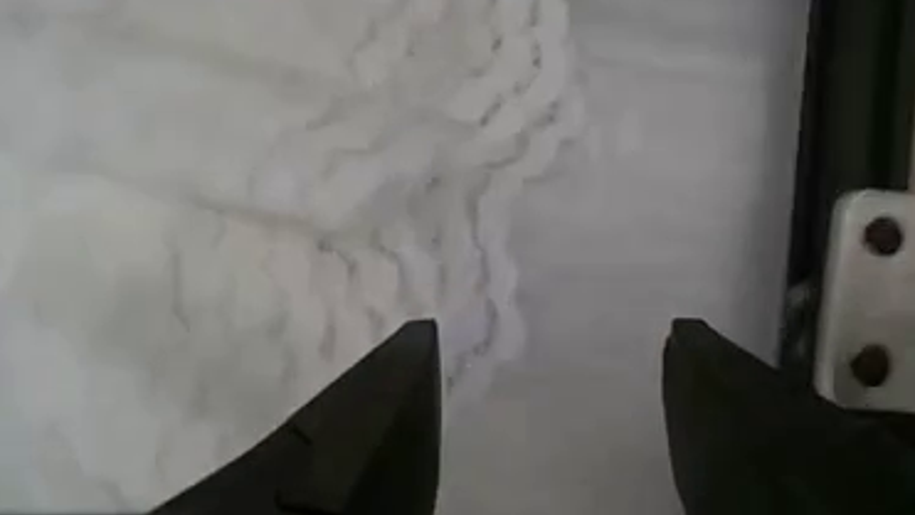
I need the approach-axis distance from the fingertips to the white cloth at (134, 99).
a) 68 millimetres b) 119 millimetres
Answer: a
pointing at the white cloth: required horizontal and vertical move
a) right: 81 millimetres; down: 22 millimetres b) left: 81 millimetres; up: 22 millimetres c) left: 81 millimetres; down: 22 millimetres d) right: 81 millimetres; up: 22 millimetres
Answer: b
